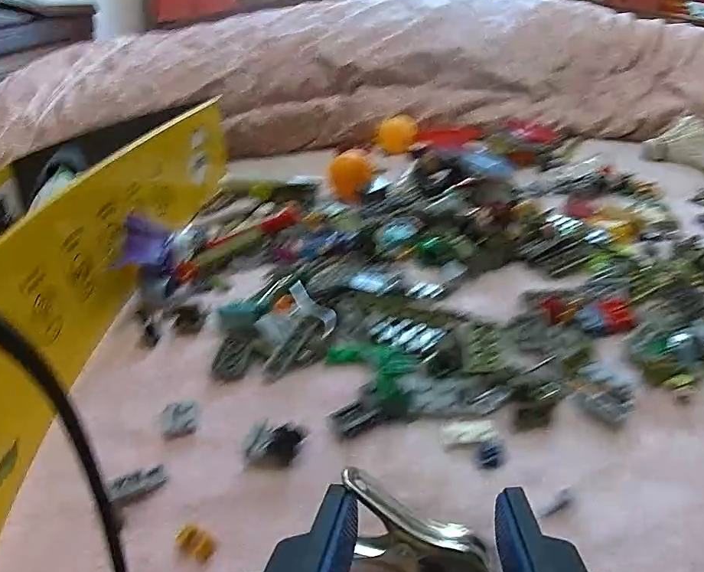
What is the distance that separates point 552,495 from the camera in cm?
12.8

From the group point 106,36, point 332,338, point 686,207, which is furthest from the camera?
point 106,36

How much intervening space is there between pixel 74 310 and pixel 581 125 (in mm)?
540

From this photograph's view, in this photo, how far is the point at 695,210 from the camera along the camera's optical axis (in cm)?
32.1

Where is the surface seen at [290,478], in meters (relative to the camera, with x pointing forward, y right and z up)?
(0.148, -0.022, -0.064)

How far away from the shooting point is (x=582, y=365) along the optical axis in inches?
6.65

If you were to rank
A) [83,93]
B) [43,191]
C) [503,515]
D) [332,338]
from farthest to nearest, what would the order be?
[83,93] > [43,191] > [332,338] > [503,515]

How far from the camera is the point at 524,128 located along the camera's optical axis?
452 millimetres

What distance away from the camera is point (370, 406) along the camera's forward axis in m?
0.17

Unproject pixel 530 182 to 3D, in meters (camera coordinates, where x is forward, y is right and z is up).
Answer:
(0.391, 0.154, 0.097)

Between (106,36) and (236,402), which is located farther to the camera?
(106,36)

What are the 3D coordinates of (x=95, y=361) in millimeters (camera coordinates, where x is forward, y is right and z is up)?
(231, -144, -34)

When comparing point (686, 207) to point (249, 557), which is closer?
point (249, 557)

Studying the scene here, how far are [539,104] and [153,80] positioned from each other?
51.1 centimetres

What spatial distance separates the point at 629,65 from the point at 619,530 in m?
0.69

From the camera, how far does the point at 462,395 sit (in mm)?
167

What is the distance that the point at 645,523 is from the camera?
111mm

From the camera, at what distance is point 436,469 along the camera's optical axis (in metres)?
0.14

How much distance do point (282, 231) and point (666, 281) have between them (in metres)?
0.24

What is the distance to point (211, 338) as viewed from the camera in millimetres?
224

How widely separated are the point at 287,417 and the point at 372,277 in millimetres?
93

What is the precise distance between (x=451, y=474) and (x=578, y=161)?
391mm

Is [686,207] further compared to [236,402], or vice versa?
[686,207]
